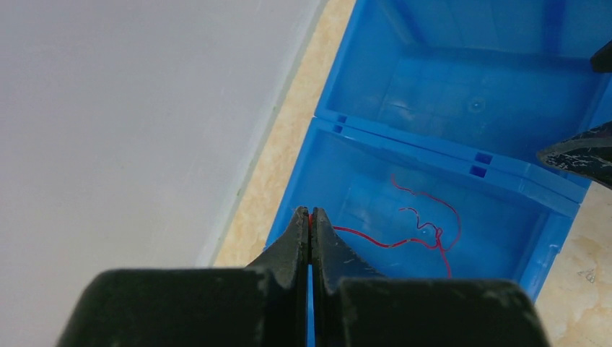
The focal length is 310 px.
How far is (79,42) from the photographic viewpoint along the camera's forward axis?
12.96 inches

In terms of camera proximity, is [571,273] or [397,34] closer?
[571,273]

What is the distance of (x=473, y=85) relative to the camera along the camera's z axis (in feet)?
1.141

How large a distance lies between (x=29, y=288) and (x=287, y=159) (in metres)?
0.379

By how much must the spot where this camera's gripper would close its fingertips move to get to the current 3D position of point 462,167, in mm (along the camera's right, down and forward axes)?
(117, -24, 91)

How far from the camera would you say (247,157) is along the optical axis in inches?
21.98

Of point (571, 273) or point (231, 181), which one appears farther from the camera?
point (231, 181)

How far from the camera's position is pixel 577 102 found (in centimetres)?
29.1

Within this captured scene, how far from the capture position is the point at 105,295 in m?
0.033

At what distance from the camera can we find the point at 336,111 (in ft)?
1.048

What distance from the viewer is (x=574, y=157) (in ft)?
0.509

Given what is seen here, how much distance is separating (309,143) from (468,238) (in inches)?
7.73

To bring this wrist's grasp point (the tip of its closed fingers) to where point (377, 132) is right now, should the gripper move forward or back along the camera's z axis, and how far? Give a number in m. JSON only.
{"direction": "forward", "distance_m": 0.138}

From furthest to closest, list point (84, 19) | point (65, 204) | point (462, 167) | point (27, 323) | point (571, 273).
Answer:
point (27, 323) → point (65, 204) → point (84, 19) → point (571, 273) → point (462, 167)

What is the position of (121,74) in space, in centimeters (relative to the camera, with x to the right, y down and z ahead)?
(-22.7, -11.9, 37.0)

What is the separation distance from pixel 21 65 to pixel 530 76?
20.17 inches

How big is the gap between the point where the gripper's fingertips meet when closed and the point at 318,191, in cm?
21.8

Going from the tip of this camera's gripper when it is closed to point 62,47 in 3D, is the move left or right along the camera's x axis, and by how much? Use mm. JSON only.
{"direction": "left", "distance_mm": 260}

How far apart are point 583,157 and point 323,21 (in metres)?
0.438

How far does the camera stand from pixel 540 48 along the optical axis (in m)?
0.300

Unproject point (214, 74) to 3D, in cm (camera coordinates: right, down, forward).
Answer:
(-14.1, -14.5, 45.4)

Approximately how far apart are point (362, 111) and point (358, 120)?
8.3cm

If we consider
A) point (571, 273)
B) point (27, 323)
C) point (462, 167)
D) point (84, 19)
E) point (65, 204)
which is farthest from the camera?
point (27, 323)

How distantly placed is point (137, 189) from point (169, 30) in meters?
0.221

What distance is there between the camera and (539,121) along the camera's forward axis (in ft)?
1.006

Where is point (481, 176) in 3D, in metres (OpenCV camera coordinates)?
(0.128, 0.002, 0.232)
